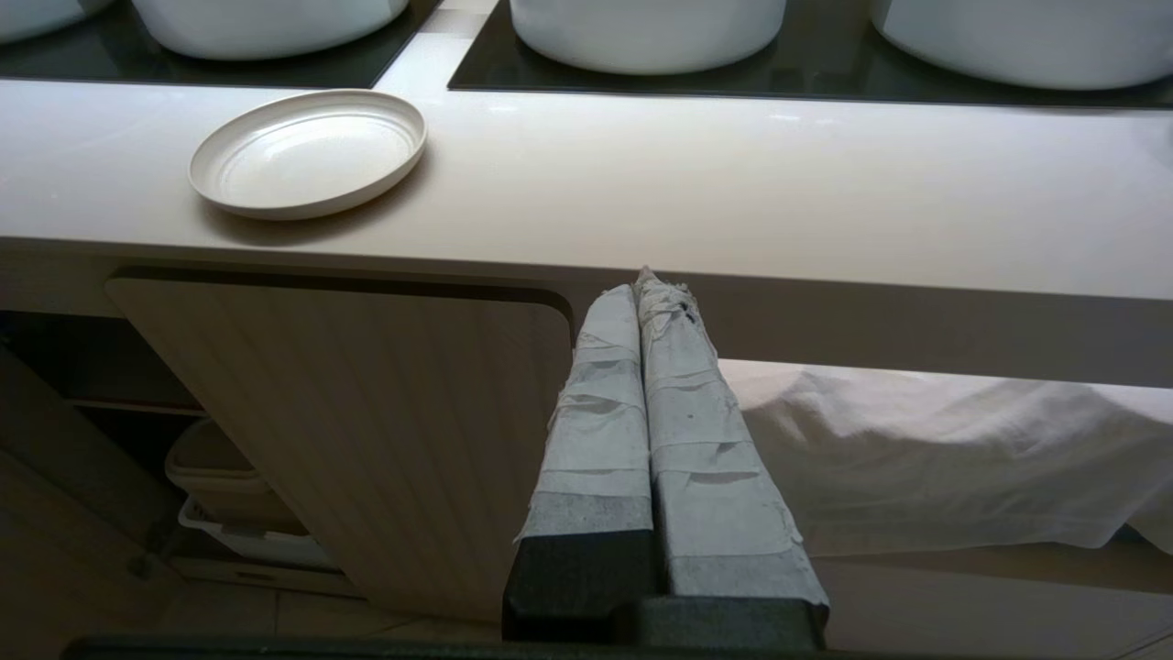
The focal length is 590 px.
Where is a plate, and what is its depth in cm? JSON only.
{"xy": [315, 152], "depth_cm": 52.8}
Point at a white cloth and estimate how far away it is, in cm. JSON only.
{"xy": [926, 461], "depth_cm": 68.3}
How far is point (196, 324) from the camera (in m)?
0.511
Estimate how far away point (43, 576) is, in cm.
87.1
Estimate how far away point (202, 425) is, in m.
0.968
